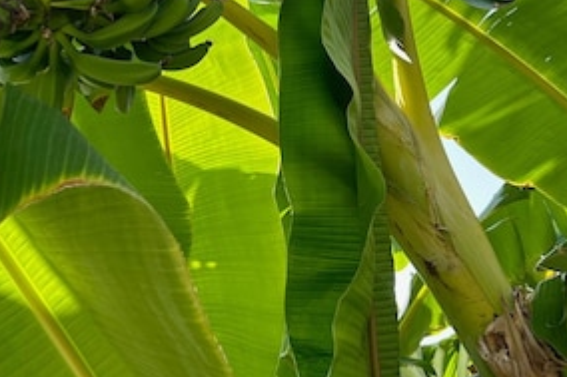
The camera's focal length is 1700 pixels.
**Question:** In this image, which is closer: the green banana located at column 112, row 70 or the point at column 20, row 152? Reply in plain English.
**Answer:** The nearer to the camera, of the green banana located at column 112, row 70 and the point at column 20, row 152, is the point at column 20, row 152.

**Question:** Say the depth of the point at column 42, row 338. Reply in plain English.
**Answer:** From where the picture was taken, the point at column 42, row 338 is about 200 centimetres away.

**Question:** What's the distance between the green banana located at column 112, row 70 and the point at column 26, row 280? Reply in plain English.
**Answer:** A straight line from the green banana located at column 112, row 70 to the point at column 26, row 280 would be 28 centimetres long.

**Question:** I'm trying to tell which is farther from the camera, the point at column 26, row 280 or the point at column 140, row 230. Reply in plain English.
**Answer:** In this photo, of the point at column 26, row 280 and the point at column 140, row 230, the more distant one is the point at column 26, row 280.

